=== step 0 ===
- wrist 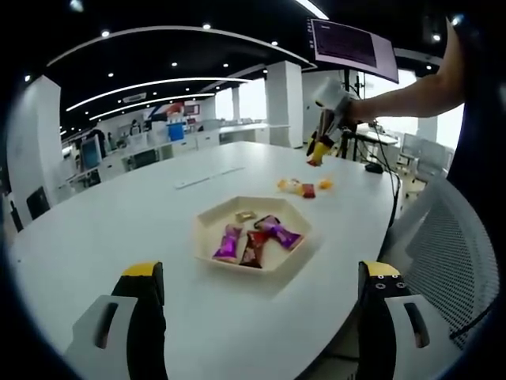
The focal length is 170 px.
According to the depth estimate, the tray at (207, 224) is 0.328m from the camera.
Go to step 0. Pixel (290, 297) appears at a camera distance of 0.189m.
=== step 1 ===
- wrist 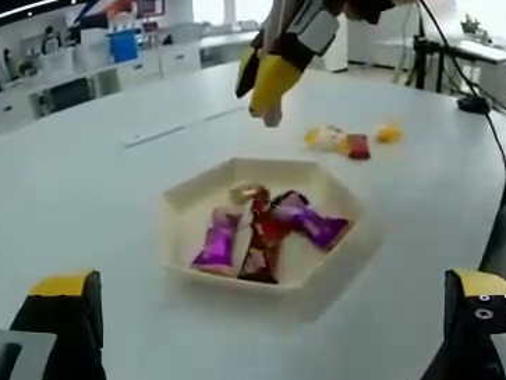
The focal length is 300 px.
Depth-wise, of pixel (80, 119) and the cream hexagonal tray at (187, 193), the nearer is the cream hexagonal tray at (187, 193).
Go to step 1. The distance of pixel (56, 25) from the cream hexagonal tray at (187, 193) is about 7.292m.
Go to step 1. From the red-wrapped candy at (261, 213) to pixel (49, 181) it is 0.408m.
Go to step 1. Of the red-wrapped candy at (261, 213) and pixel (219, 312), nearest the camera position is pixel (219, 312).
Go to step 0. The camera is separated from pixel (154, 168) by 0.835m.
